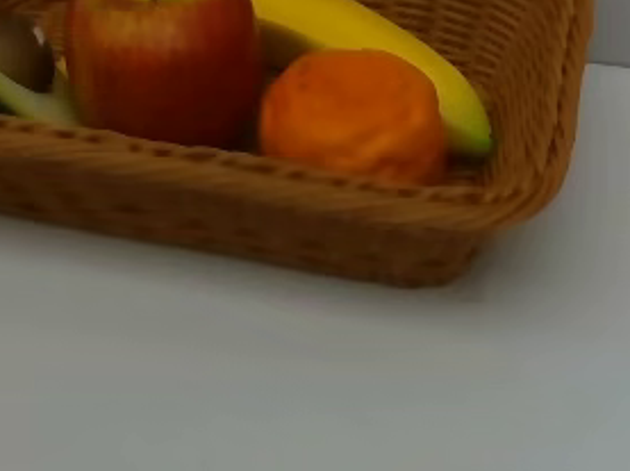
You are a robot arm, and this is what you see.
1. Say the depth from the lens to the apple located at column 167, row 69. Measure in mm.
Approx. 528 millimeters
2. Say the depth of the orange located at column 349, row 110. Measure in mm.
Approx. 526 millimeters
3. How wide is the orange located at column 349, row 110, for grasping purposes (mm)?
Approx. 70 millimeters
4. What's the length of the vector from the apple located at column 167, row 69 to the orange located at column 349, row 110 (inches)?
Approx. 2.8 inches
